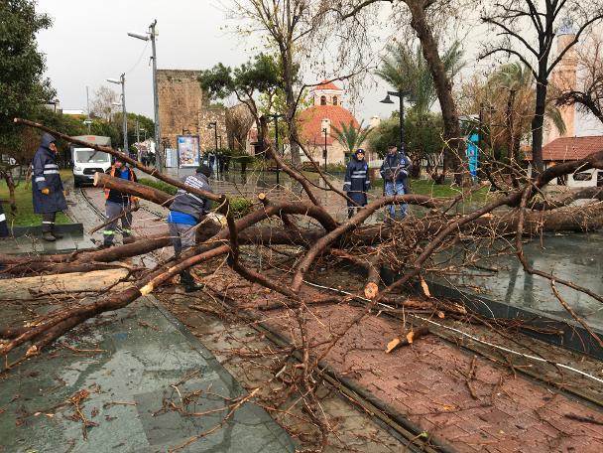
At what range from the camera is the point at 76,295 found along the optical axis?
249 inches

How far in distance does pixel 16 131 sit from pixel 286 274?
9.62 metres

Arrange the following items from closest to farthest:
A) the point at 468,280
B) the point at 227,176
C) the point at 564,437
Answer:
the point at 564,437, the point at 468,280, the point at 227,176

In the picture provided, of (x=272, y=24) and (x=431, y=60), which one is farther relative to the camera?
(x=272, y=24)

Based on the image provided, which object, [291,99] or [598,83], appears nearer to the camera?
[598,83]

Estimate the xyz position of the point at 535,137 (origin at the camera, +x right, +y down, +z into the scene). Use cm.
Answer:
(805, -306, 1812)

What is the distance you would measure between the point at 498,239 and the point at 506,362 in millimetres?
4515

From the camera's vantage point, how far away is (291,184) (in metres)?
9.04

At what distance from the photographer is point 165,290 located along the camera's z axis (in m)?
7.12

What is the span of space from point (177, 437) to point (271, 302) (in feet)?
10.4

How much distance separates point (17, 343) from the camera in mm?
3664

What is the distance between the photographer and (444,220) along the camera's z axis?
6.78m

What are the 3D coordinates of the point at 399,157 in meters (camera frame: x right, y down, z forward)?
(2.17, -1.53, 11.67)

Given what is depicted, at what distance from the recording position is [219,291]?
6699 mm

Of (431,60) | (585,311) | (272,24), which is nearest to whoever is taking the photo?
(585,311)

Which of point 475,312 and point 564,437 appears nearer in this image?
point 564,437

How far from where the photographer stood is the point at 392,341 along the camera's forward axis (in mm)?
4941

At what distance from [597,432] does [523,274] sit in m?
3.83

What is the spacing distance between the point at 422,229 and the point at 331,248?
1.18 meters

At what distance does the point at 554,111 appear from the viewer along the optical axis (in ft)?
99.3

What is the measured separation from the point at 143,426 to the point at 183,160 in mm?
27174

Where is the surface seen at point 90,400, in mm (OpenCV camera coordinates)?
(-1502, 1240, 3746)

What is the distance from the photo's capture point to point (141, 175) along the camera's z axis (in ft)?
122
